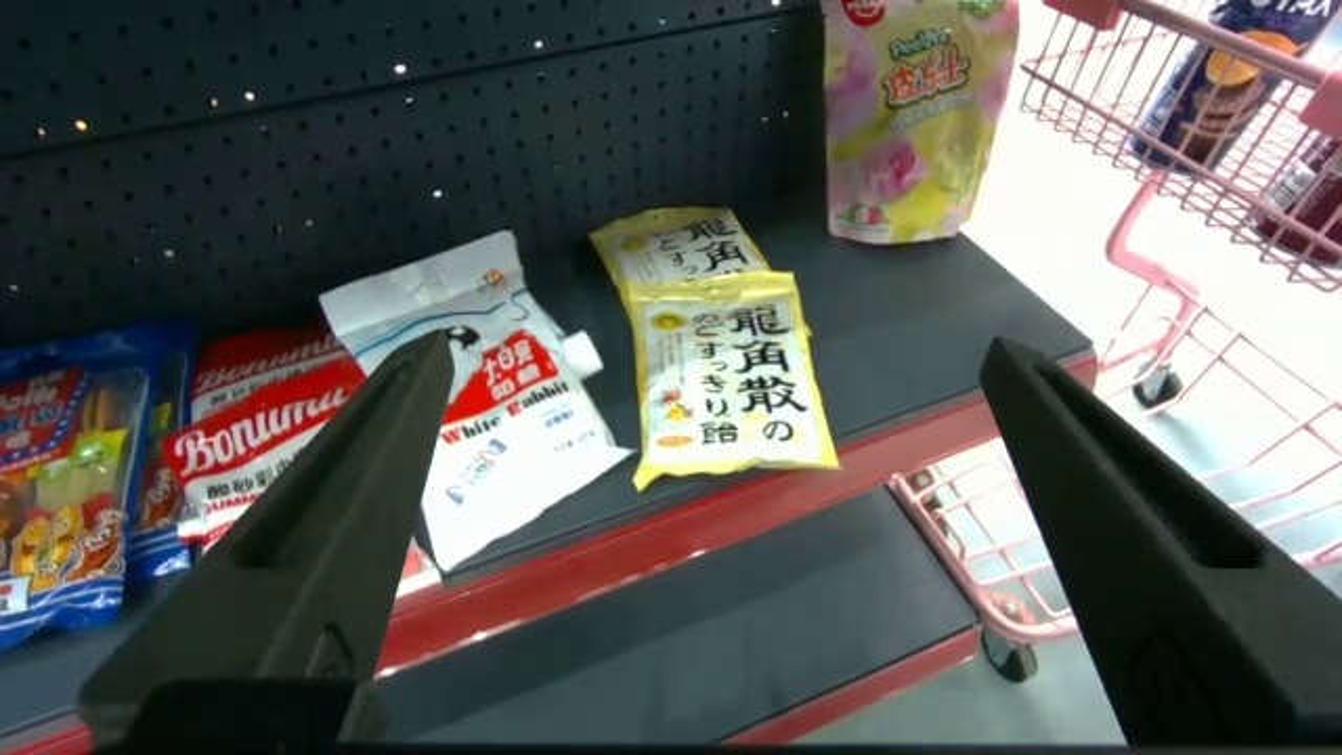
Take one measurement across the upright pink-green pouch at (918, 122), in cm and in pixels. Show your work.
Physical size ≈ 14.6 cm
Edges: (827, 122), (997, 122)
Size in the image = 997 - 827 = 170 px
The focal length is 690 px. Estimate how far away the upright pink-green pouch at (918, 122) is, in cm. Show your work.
Depth = focal length · physical size / size in the image = 690 · 14.6 / 170 = 59.3 cm
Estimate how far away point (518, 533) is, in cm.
42.1
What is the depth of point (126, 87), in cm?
41.8
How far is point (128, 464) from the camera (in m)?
0.427
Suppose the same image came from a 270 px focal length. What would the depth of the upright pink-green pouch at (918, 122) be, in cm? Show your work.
Depth = focal length · physical size / size in the image = 270 · 14.6 / 170 = 23.2 cm
